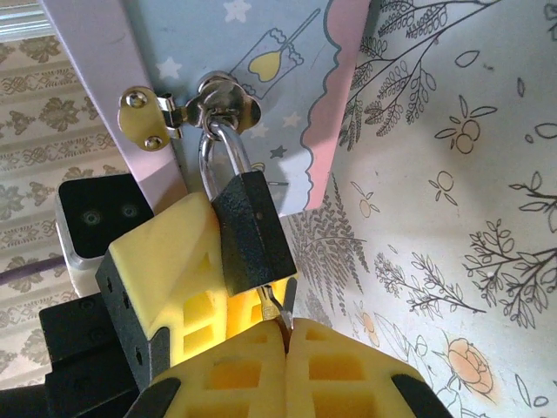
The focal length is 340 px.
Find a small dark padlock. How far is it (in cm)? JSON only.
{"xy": [256, 252], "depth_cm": 8.4}
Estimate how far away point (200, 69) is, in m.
0.088
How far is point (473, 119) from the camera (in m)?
0.076
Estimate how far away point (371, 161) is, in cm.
12.6
